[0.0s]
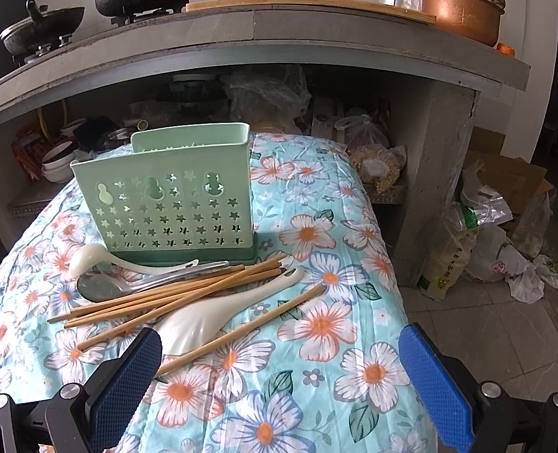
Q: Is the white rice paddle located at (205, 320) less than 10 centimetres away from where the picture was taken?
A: No
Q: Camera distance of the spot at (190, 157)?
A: About 24.6 centimetres
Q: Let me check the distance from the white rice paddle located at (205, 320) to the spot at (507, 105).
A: About 149.8 centimetres
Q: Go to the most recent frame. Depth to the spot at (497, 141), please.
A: About 106.1 centimetres
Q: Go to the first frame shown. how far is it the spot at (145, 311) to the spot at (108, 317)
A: About 4.0 centimetres
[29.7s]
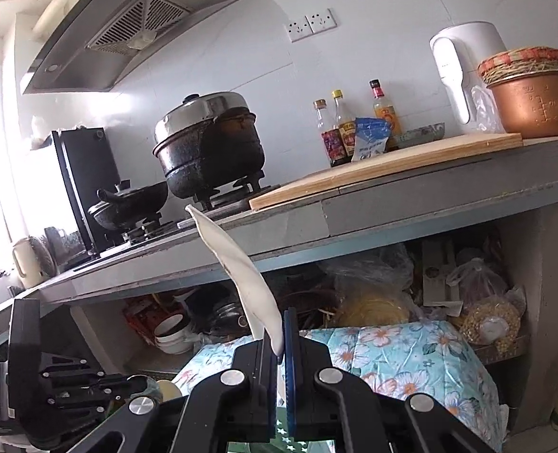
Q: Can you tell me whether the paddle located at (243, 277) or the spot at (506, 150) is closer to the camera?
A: The paddle located at (243, 277)
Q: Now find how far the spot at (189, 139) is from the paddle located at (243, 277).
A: About 60.1 centimetres
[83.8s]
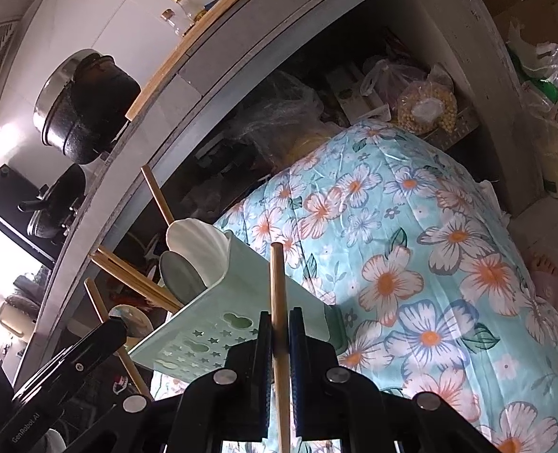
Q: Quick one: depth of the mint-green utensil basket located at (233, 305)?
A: About 20.7 centimetres
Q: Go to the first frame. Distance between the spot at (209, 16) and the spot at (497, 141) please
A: About 132.1 centimetres
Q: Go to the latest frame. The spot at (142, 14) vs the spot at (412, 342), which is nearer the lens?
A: The spot at (412, 342)
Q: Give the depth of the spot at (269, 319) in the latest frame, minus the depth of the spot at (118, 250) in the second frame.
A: -64.3 centimetres
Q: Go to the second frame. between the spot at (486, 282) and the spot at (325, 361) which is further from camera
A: The spot at (486, 282)
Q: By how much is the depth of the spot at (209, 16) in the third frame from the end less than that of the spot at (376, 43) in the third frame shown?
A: 30.4 centimetres
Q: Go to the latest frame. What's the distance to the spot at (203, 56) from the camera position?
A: About 36.6 centimetres
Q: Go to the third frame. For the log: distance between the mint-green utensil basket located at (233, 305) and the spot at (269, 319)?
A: About 9.7 centimetres
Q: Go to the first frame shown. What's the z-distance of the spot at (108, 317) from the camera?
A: About 24.5 centimetres
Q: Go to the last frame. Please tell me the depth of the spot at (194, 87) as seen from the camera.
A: About 39.4 centimetres
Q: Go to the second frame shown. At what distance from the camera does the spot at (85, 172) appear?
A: About 111.8 centimetres
